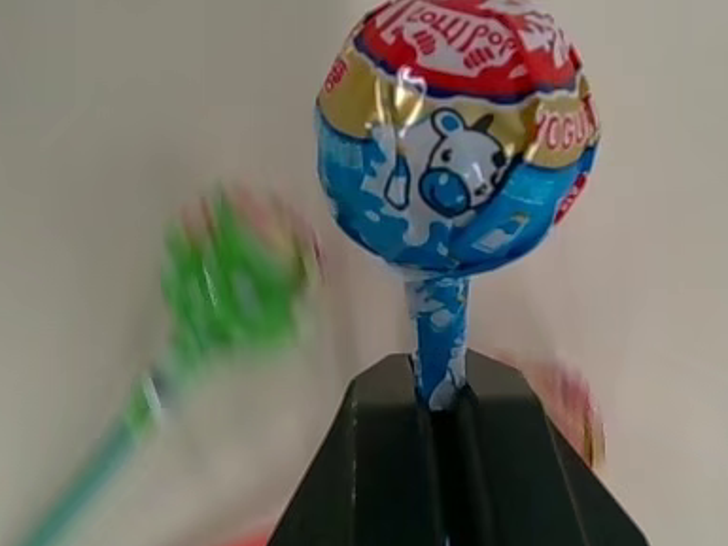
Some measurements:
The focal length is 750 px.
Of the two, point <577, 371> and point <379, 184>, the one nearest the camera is point <379, 184>.
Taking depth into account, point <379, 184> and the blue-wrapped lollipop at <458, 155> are 8 mm apart.
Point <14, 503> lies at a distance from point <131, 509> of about 21 mm.
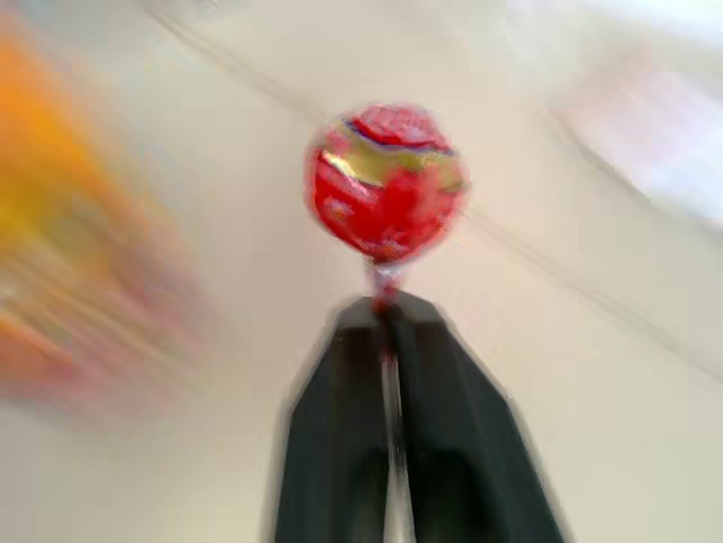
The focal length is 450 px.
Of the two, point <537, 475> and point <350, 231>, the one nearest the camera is point <537, 475>.
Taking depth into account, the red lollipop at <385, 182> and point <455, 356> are 34 mm apart.
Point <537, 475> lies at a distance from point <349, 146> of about 64 mm.
